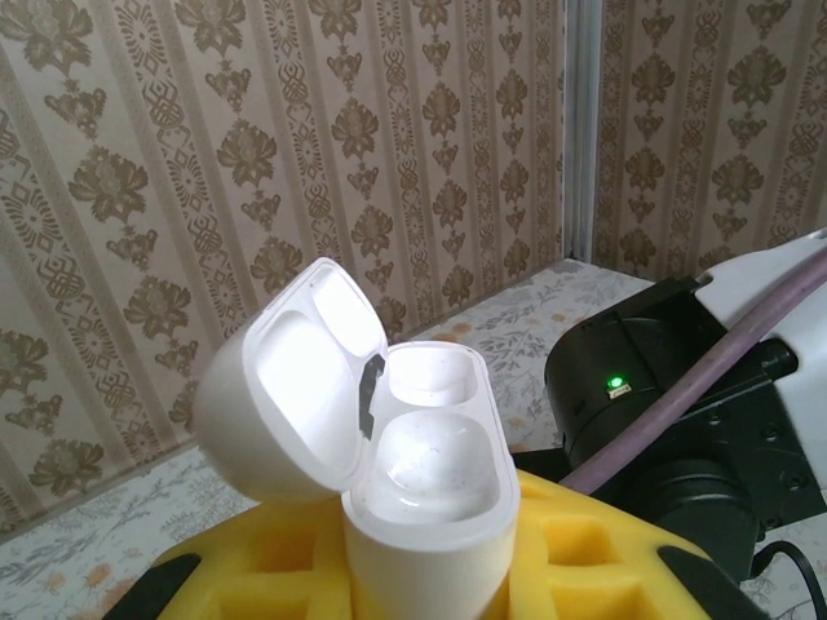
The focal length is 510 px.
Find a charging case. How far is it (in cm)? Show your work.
Location: (312, 412)
Endpoints: (255, 317), (505, 575)
Size in the image = sqrt((505 - 255)**2 + (575 - 317)**2) = 359 px
Physical size ~ 4.1 cm
Depth = focal length * physical size / size in the image = 510 * 4.1 / 359 = 5.8 cm
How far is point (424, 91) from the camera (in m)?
0.67
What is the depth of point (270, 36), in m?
0.54
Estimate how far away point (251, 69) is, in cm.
53.3
